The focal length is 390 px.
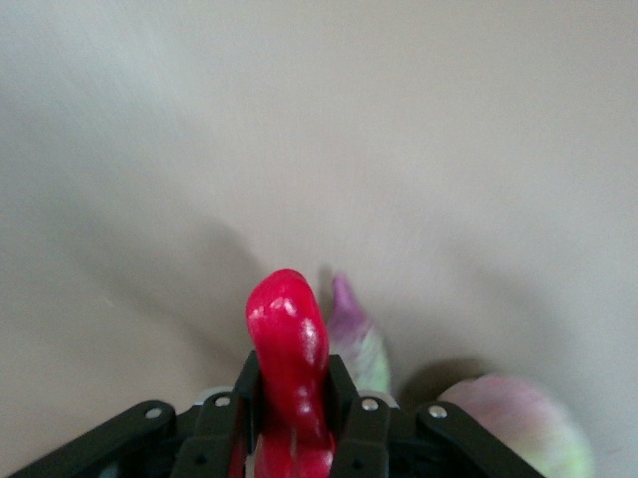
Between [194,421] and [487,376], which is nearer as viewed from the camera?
[194,421]

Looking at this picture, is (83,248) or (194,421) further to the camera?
(83,248)

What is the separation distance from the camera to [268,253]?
0.213 m

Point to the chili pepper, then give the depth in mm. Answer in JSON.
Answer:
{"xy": [287, 319], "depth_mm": 125}

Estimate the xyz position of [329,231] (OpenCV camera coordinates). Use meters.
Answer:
(0.004, -0.007, 0.217)

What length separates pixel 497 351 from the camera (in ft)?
0.783

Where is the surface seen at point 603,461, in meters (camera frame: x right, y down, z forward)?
(0.189, 0.147, 0.258)

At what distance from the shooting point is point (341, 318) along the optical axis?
0.215 m

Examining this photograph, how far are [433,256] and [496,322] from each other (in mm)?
60

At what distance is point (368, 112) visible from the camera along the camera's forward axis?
21.4 cm

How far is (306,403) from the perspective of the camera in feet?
0.421

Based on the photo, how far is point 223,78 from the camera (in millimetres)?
201

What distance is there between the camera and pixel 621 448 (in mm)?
259

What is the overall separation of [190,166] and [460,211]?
15.3cm

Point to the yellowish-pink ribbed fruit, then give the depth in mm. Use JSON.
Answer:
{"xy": [518, 429], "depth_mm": 181}

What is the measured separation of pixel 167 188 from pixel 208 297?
0.062m

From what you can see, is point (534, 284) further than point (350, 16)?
Yes

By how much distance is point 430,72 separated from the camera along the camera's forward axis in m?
0.216

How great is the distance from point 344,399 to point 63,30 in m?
0.216
